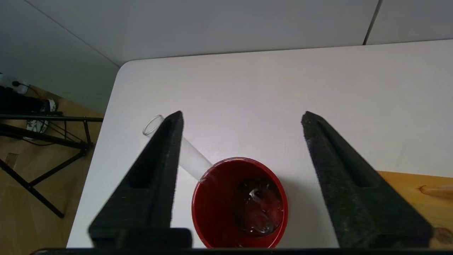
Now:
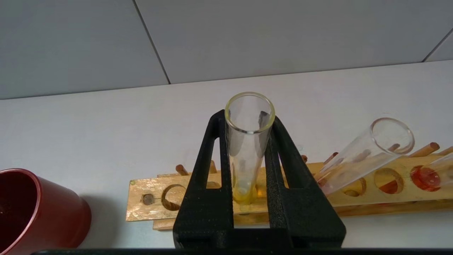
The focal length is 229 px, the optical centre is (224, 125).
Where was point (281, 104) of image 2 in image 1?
out of view
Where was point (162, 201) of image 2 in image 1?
out of view
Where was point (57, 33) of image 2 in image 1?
out of view
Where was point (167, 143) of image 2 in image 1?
[366, 126]
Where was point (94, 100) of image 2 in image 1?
[260, 62]
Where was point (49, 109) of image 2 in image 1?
[210, 71]
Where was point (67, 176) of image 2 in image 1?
[247, 150]
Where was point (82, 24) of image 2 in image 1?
out of view
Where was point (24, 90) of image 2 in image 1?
[186, 49]
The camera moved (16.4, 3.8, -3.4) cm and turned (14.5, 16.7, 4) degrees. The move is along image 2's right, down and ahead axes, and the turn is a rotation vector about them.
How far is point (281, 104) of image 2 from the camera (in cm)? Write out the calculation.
Match in image 1: out of view, so can't triangulate
Depth by eye ≈ 34.0 cm
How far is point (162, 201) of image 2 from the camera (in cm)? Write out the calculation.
Match in image 1: out of view, so can't triangulate
Depth by eye ≈ 19.2 cm
